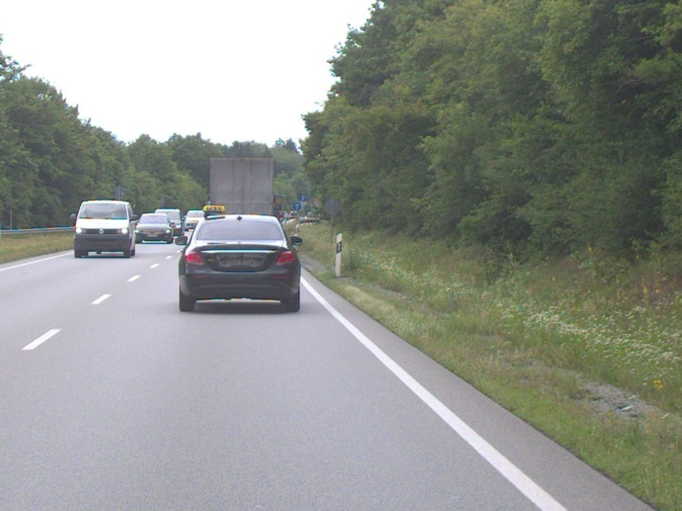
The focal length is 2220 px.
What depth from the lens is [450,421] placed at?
646 inches

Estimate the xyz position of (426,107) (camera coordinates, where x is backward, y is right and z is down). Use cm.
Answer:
(-6902, 264, -457)

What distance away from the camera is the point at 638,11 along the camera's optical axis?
36.5 m

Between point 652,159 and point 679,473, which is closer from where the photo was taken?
point 679,473

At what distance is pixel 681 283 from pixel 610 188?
5.21m

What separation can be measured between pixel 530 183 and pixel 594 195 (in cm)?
832

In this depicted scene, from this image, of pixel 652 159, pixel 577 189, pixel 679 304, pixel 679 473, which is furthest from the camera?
pixel 577 189

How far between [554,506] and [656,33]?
1014 inches

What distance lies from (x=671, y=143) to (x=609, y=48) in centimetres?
208

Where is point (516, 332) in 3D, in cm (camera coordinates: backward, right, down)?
(-2884, 226, 99)

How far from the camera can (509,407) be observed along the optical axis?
17416 mm

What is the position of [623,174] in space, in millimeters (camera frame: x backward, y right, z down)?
(-37906, 4788, -1375)

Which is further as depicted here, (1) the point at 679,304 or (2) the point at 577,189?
(2) the point at 577,189

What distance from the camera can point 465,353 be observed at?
934 inches

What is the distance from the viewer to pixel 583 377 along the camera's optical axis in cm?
1998

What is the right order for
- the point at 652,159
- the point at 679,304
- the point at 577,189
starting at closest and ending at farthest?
1. the point at 679,304
2. the point at 652,159
3. the point at 577,189

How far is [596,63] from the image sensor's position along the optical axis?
3718 centimetres

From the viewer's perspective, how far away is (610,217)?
38.0 meters

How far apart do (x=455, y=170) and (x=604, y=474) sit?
55.9m

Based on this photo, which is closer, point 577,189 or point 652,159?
point 652,159

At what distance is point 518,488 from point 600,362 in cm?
1114

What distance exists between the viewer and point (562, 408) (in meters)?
16.9

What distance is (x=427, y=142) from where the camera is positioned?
226ft
